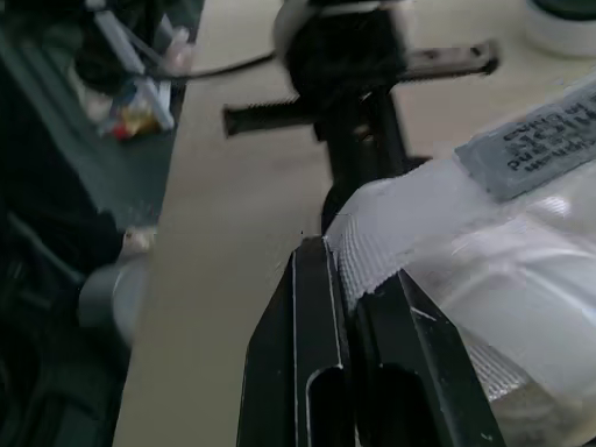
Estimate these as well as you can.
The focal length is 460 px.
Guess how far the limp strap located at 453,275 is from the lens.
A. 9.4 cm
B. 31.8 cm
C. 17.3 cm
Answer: A
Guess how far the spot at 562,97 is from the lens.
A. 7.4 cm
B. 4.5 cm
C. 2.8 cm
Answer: A
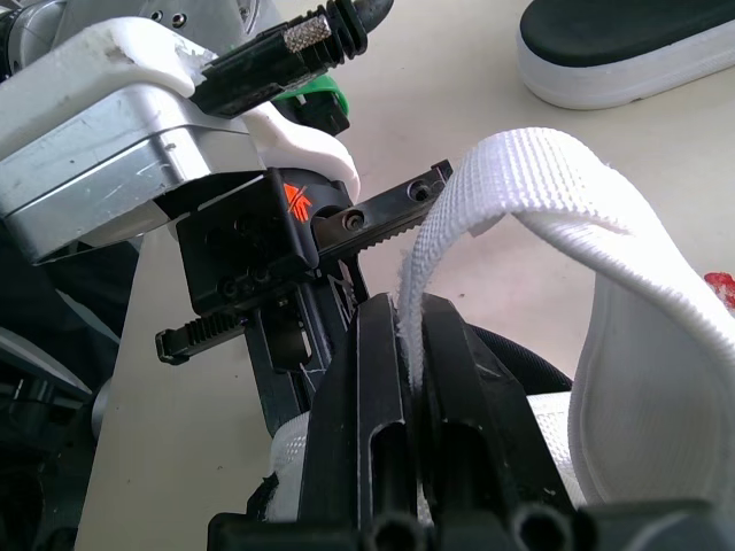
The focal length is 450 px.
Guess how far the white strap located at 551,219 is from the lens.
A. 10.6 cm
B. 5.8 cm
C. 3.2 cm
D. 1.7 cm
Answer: B
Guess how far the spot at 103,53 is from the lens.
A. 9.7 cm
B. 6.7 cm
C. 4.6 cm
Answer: B
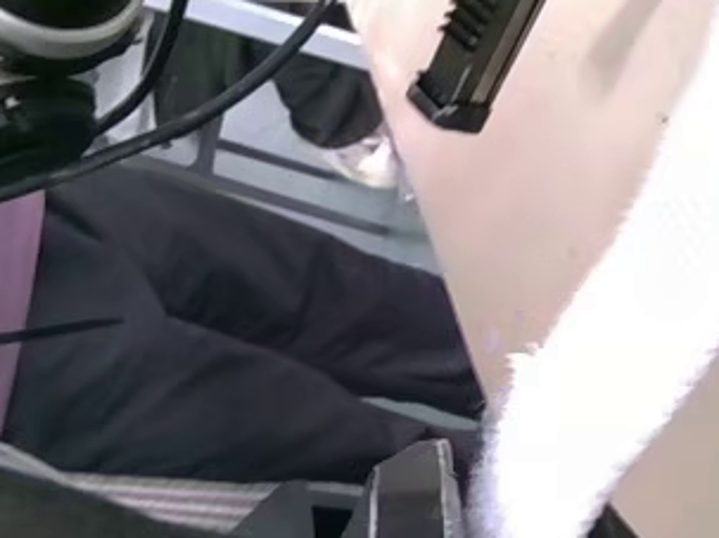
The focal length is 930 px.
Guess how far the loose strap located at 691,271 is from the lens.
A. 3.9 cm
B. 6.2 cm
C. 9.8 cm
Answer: B
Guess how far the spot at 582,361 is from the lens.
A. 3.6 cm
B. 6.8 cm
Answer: B
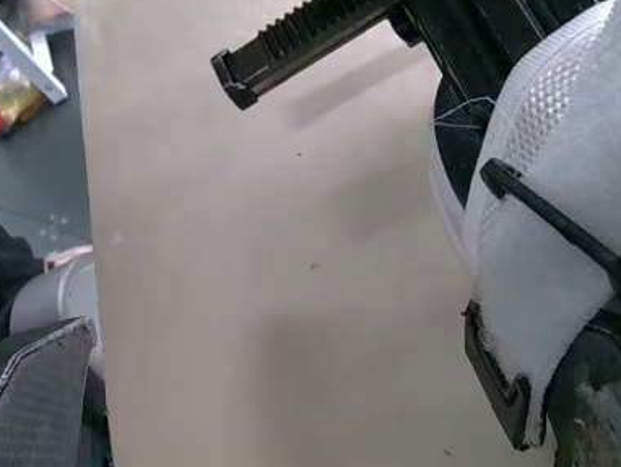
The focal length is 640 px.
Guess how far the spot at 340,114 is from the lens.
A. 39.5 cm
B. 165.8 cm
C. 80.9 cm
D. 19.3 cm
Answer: D
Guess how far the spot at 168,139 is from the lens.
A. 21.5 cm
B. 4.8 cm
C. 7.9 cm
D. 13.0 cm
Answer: A
